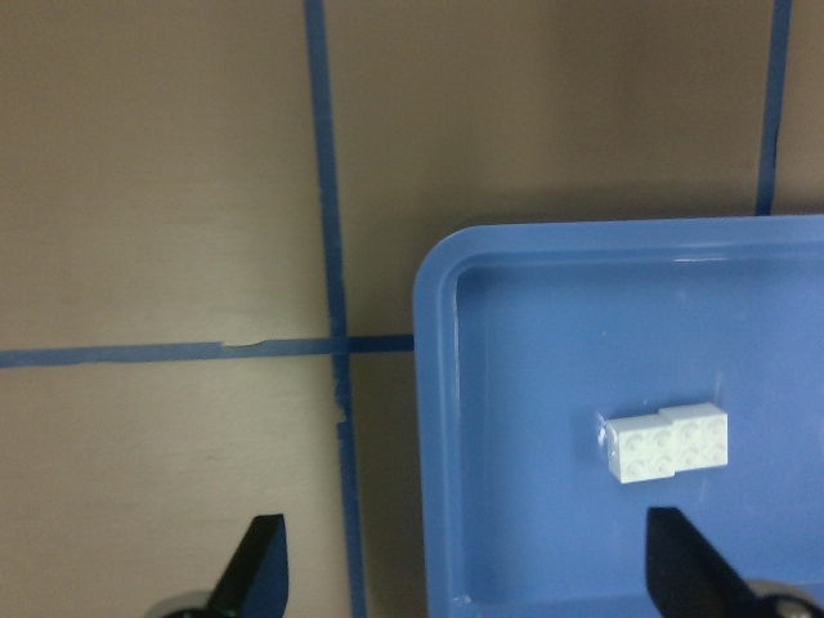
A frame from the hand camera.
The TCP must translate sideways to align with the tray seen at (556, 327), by seven centimetres to the right.
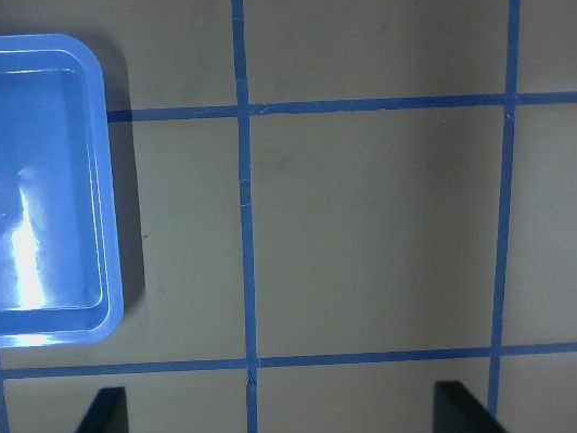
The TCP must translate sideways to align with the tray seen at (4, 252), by twenty-three centimetres to the left.
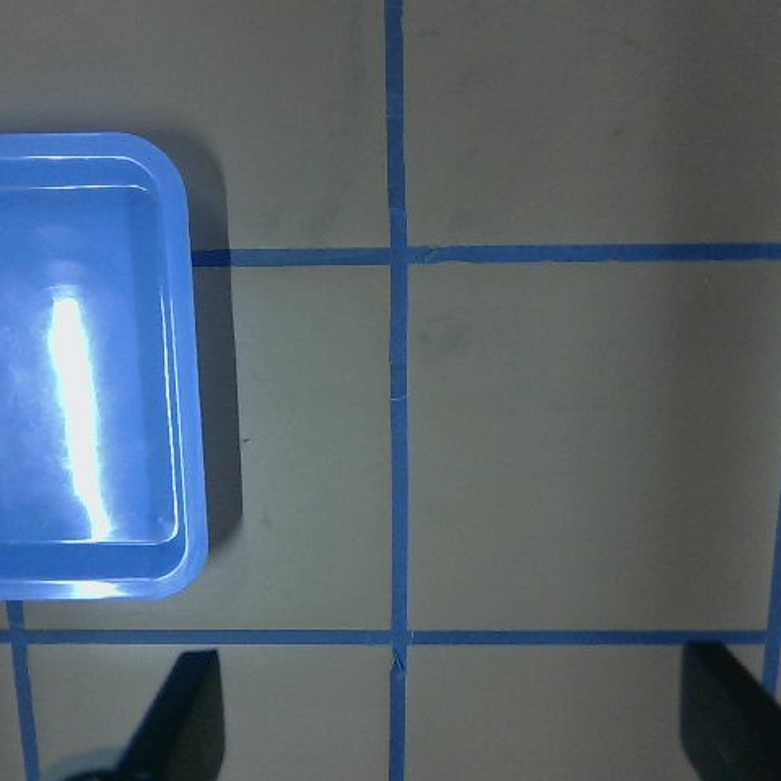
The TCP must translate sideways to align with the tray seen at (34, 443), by twenty-three centimetres to the left.
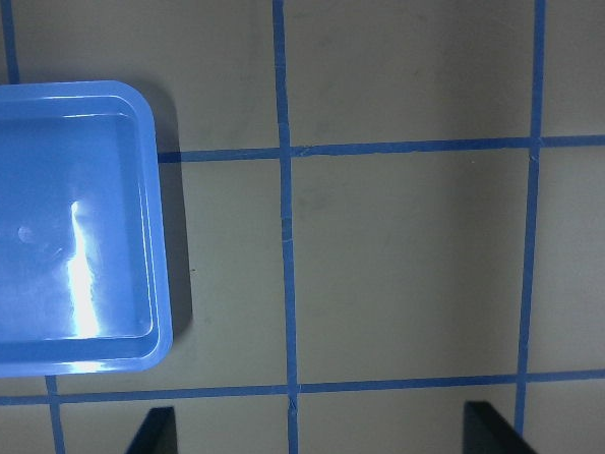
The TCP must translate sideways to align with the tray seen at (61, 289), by twenty-three centimetres to the left.
